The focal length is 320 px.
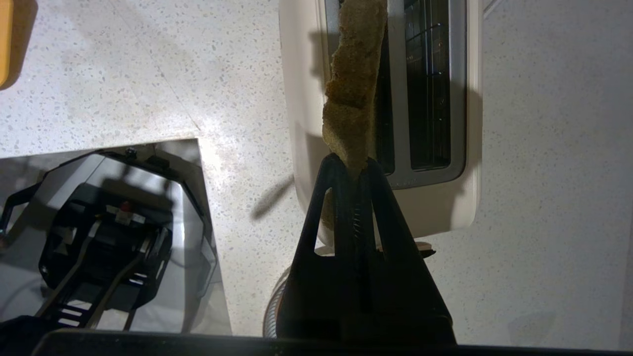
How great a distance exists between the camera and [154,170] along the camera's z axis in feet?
3.093

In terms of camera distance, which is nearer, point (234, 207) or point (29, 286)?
point (234, 207)

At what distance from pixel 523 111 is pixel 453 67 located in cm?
26.6

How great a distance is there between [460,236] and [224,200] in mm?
310

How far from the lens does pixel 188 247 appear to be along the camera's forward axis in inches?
39.30

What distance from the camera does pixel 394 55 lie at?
20.3 cm

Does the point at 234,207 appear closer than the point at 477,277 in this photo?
Yes

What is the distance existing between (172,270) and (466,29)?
1.043 metres

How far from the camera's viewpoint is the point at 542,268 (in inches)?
18.28

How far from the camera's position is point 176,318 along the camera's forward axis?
0.998 metres

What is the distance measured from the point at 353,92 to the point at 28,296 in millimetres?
1207

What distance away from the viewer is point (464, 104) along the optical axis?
22.0cm

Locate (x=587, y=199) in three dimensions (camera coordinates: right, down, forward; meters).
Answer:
(0.384, 0.030, 0.457)

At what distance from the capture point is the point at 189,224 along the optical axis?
0.986 m

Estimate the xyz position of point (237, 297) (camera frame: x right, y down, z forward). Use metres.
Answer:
(-0.101, 0.146, 0.392)

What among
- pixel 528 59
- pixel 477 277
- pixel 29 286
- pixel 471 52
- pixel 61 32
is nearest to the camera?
pixel 471 52

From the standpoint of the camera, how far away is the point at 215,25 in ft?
1.089

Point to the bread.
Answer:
[355,78]
